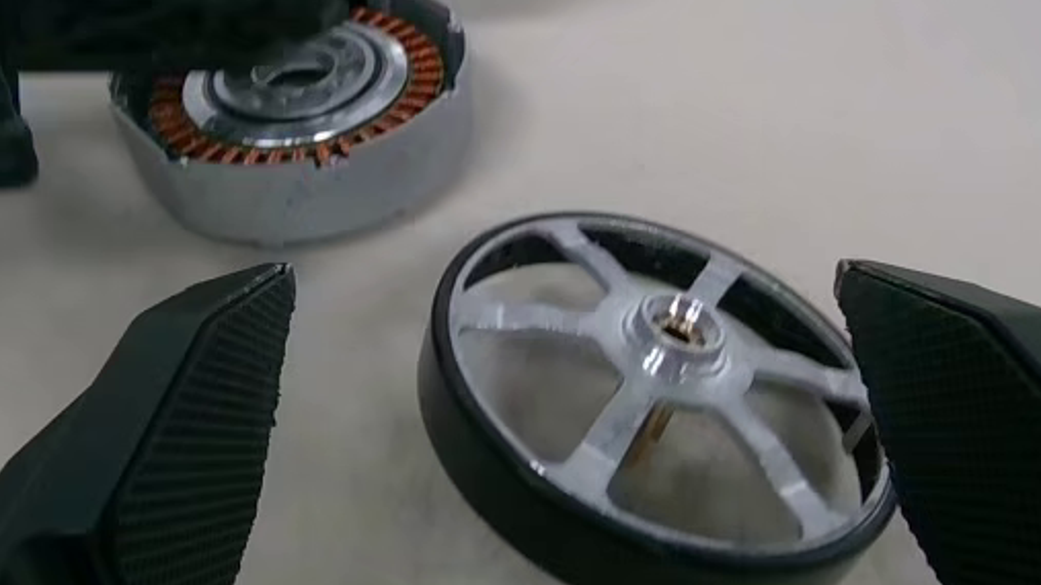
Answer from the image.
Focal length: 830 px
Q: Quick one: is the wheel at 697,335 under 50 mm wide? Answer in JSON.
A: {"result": false}
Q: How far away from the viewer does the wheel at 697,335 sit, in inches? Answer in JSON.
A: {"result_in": 5.8}
